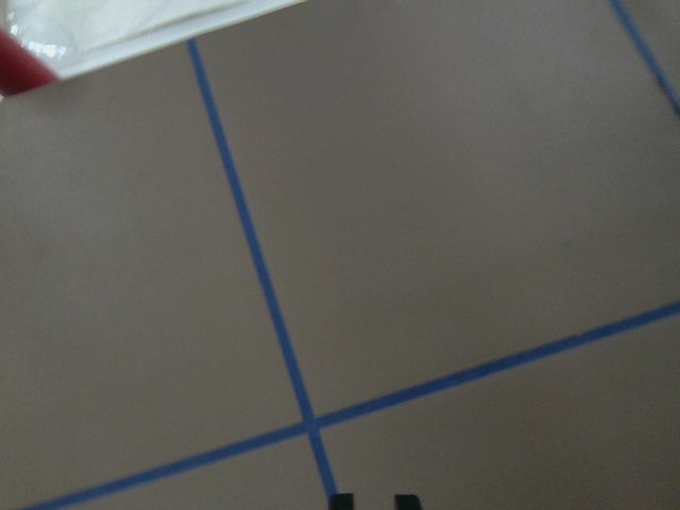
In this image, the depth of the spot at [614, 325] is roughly 15.5 inches.
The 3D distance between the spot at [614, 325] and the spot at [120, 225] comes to 16.5 inches.
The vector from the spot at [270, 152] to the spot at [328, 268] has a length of 4.5 inches.
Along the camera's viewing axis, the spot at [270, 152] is 16.8 inches out.
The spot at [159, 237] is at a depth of 16.7 inches.
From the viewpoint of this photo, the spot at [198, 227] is 16.7 inches away.
